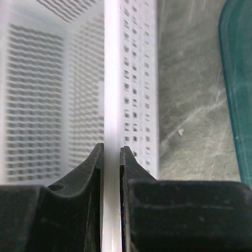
foreground pick, the spot at pixel (148, 43) vs the spot at pixel (227, 157): spot at pixel (148, 43)
the grey perforated basket at (35, 105) depth estimate (cm): 31.4
camera-to-spot at pixel (96, 40) distance (cm): 33.7
est. distance the spot at pixel (56, 117) to the grey perforated basket at (35, 105) (cm): 3.9
distance from camera to the spot at pixel (19, 73) (cm): 29.7
measured depth of the spot at pixel (230, 91) (cm): 29.8
